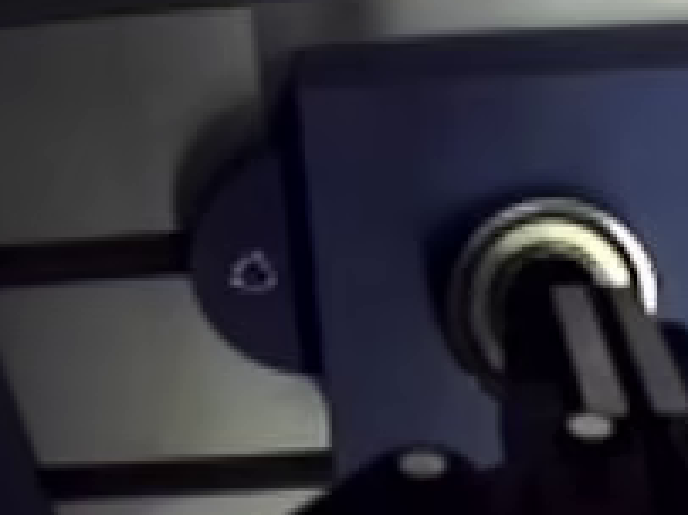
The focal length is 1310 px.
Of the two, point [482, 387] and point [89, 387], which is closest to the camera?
Pretty sure it's point [482, 387].

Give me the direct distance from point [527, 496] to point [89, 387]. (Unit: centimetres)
Roughly 13.7 centimetres in a straight line.

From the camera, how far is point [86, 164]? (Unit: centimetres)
Maybe 23.0 centimetres.

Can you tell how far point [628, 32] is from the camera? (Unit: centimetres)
It's 21.3 centimetres away.

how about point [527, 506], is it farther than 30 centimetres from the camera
No

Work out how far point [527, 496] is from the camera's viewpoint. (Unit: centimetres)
About 13.2 centimetres from the camera.

